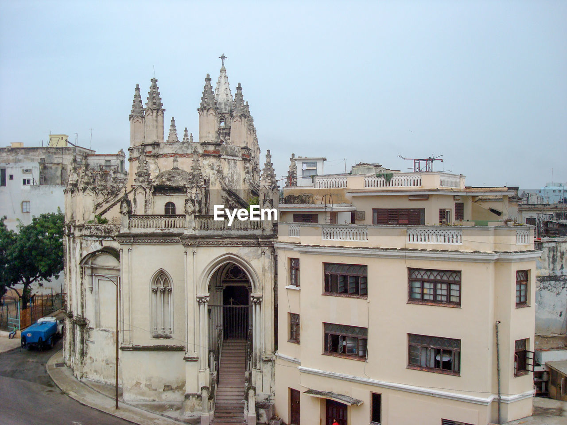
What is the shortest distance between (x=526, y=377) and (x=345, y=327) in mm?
6903

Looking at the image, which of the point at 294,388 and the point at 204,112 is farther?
the point at 204,112

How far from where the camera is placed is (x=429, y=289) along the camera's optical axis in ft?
64.2

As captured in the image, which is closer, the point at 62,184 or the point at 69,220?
the point at 69,220

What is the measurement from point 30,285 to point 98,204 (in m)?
27.2

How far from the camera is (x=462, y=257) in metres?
18.7

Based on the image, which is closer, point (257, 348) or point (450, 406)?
point (450, 406)

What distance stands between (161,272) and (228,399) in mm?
7329

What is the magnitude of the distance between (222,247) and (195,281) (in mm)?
2048

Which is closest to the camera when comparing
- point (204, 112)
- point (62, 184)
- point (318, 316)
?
point (318, 316)

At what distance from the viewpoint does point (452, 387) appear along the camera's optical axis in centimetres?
1895

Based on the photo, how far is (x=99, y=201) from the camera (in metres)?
34.2

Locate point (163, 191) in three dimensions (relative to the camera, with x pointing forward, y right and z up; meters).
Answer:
(30.83, -7.05, 1.26)

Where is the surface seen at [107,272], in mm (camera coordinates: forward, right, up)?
(31016, -10417, -3525)

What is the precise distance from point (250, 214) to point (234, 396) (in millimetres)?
8929

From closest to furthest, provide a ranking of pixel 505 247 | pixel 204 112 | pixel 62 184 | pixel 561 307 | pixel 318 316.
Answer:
pixel 505 247
pixel 318 316
pixel 561 307
pixel 204 112
pixel 62 184

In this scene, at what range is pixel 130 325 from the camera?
90.6 ft

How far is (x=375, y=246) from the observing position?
20.7m

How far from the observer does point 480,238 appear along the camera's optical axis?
18.6 metres

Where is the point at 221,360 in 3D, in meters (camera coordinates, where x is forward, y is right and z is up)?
(27.38, -3.25, -7.71)

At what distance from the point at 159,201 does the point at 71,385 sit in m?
12.0

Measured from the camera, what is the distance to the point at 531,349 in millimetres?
19250

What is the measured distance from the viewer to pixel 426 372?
63.7 feet
